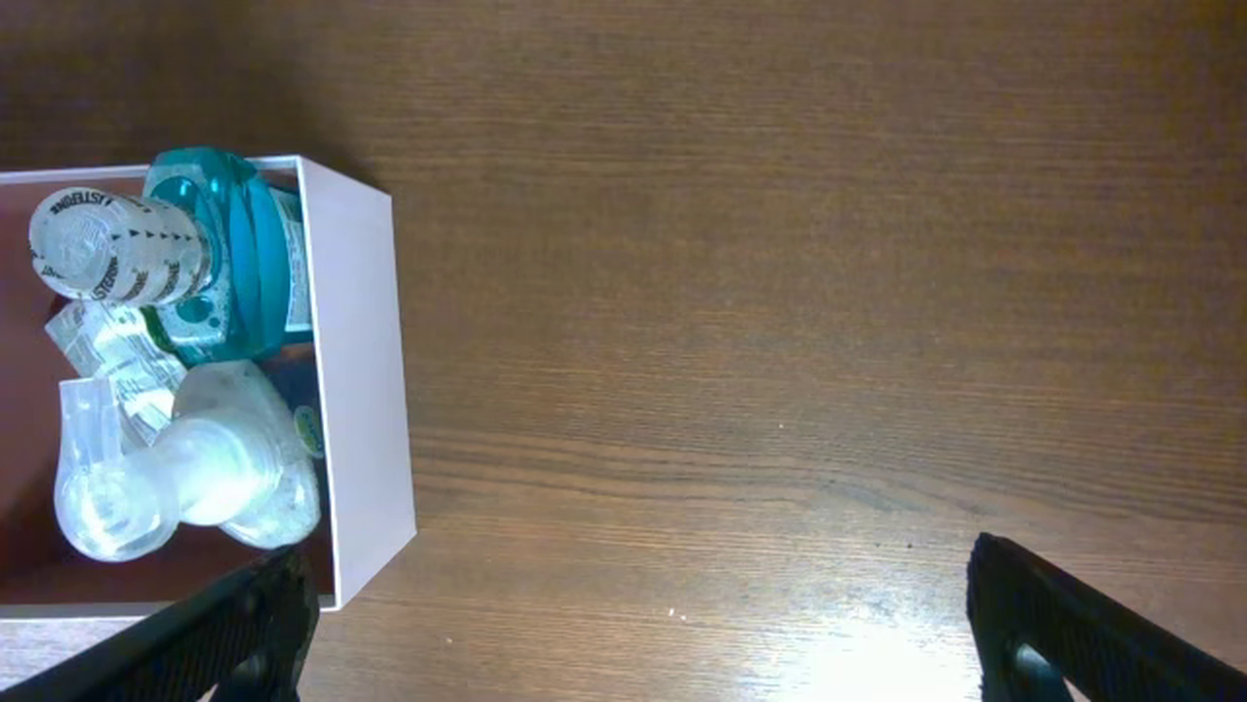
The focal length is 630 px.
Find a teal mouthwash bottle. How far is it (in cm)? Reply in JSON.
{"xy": [188, 252], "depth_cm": 19.8}
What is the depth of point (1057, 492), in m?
0.343
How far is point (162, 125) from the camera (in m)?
0.348
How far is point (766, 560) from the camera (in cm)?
35.2
